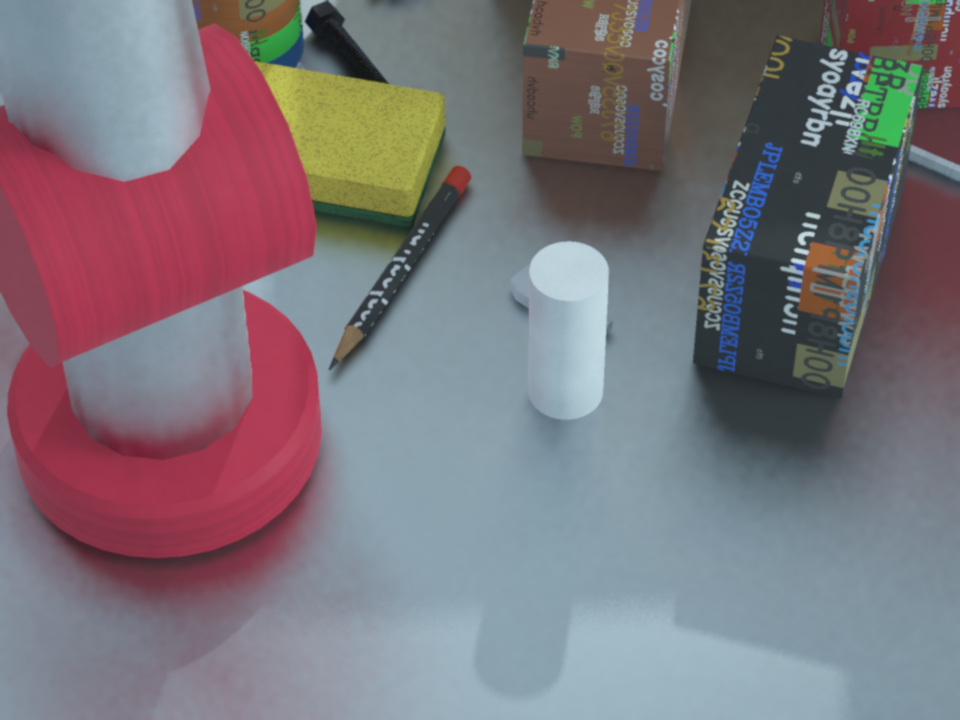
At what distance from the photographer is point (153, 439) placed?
108.3 centimetres

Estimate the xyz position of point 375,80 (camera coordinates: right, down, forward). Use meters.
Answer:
(-0.050, -0.133, 1.266)

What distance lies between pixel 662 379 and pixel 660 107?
13.2 cm

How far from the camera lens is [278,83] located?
4.078 ft

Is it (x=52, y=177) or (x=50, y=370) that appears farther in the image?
(x=50, y=370)

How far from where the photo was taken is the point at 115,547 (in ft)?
3.602

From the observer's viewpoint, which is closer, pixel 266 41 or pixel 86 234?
pixel 86 234

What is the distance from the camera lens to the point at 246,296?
3.769 feet

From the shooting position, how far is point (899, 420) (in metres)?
1.148

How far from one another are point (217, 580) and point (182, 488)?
0.140ft

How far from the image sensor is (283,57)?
1275 mm

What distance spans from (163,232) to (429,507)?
199 mm

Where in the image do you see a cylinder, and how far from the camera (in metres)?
(567,329), 1.103 metres

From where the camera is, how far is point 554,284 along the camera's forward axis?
109.5cm

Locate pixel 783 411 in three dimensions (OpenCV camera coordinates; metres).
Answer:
(0.131, 0.022, 1.152)

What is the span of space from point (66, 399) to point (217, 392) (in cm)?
7.5

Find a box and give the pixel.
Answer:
(806,216)

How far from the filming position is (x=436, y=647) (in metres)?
1.075

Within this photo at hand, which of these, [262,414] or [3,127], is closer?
[3,127]
